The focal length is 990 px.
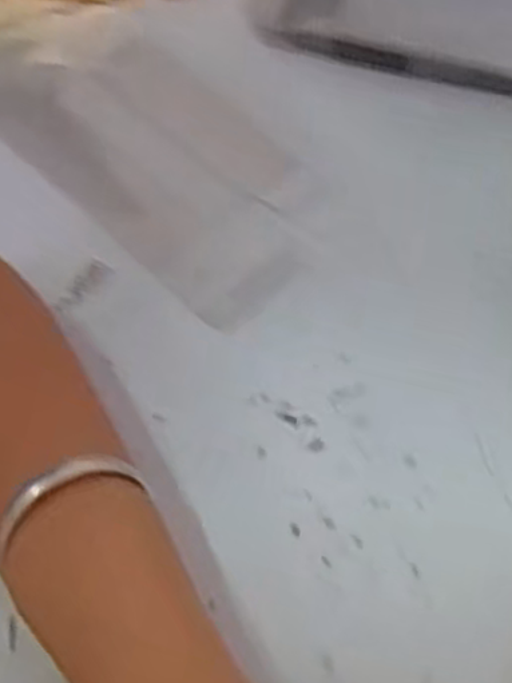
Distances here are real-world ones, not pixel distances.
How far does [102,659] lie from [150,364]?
0.137 meters

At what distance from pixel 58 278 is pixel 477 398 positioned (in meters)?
0.186

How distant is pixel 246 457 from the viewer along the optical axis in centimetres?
37.8

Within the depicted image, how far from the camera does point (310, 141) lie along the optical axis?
1.523 ft

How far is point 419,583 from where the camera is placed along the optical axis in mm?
348

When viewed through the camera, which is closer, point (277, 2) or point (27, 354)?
point (27, 354)

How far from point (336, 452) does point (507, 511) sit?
0.068 metres

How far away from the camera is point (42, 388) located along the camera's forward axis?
35.1cm

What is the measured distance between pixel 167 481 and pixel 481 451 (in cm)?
12.0

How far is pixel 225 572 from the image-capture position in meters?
0.355

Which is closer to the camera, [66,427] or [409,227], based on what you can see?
[66,427]

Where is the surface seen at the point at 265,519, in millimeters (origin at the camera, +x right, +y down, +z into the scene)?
(4, 66, 365)

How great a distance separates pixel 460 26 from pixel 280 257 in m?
0.159

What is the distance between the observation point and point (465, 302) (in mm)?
410

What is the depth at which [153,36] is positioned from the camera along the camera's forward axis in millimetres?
513

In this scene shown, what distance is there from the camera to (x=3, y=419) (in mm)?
343

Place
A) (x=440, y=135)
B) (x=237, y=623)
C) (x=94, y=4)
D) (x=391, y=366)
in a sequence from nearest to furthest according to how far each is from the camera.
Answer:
(x=237, y=623) < (x=391, y=366) < (x=440, y=135) < (x=94, y=4)

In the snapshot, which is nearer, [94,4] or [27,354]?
[27,354]

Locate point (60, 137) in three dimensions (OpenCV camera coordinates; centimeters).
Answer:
(-9.2, -9.6, 47.5)

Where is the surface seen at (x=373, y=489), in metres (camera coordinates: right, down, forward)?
(0.044, 0.056, 0.368)

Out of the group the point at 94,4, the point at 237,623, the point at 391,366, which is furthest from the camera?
the point at 94,4

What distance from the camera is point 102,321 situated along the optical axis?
0.416 meters

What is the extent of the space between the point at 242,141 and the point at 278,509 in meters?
0.187
